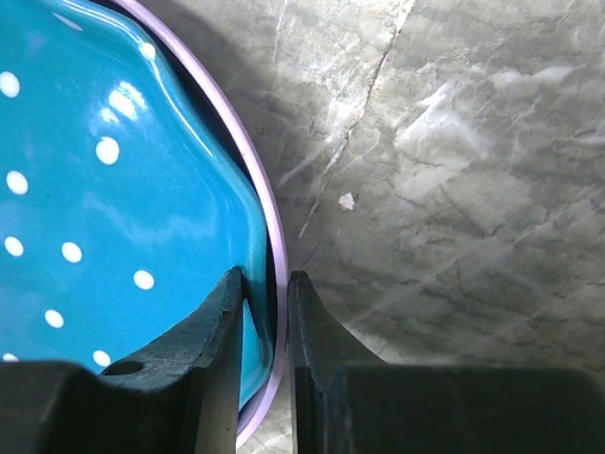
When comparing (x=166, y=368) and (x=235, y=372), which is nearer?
(x=166, y=368)

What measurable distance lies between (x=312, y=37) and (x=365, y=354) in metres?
0.093

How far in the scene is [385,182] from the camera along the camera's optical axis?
145 millimetres

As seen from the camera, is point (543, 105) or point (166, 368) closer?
point (166, 368)

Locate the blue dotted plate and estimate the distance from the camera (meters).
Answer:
[36, 179], 0.152 meters

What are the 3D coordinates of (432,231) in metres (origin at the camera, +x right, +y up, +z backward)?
(0.040, -0.001, -0.146)

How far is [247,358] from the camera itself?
0.487 feet

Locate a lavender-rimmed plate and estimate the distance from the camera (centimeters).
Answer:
(254, 173), 12.9 centimeters

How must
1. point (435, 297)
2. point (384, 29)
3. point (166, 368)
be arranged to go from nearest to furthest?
point (166, 368)
point (384, 29)
point (435, 297)

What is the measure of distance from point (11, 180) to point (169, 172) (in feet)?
0.198

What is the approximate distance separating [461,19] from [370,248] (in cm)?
7.1

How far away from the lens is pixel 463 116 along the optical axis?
13.2 cm

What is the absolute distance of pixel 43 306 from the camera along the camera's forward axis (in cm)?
17.6

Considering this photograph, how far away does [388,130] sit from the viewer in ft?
0.454

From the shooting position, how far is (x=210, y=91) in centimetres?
12.4

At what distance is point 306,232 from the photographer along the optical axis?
0.158 metres

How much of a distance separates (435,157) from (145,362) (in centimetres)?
9.9

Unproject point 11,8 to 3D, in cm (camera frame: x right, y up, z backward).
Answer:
(-8.2, 6.1, -12.7)

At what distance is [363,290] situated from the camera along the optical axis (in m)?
0.160
